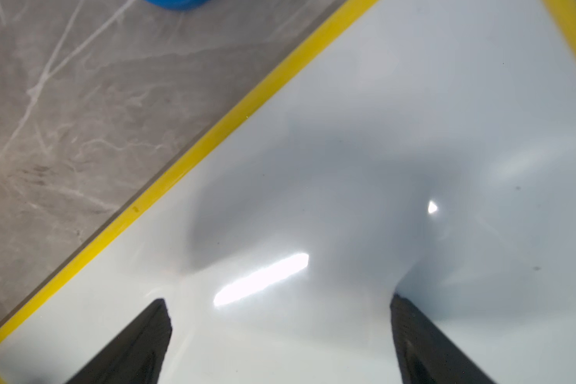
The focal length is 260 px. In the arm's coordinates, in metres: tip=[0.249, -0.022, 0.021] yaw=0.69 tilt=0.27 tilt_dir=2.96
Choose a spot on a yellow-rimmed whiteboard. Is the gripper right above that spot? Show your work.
Yellow-rimmed whiteboard: pixel (439, 155)
Spot straight below the gripper: (288, 287)
Gap right in the image: about 0.050 m
Gap up in the image: about 0.055 m
Image right, in the arm's axes = (cos(yaw), sin(yaw)) = (cos(0.69), sin(0.69)) = (0.771, 0.637)
Image up, in the arm's axes = (-sin(yaw), cos(yaw)) = (-0.637, 0.771)
Move = gap right * image right + gap up * image up = 0.050 * (0.771, 0.637) + 0.055 * (-0.637, 0.771) = (0.004, 0.074) m
Goal = tip + move = (0.249, -0.022) + (0.004, 0.074) = (0.253, 0.052) m
Distance to move = sqrt(0.004^2 + 0.074^2) = 0.074 m
Lined up (within 0.02 m)? 0.074 >= 0.02, so no
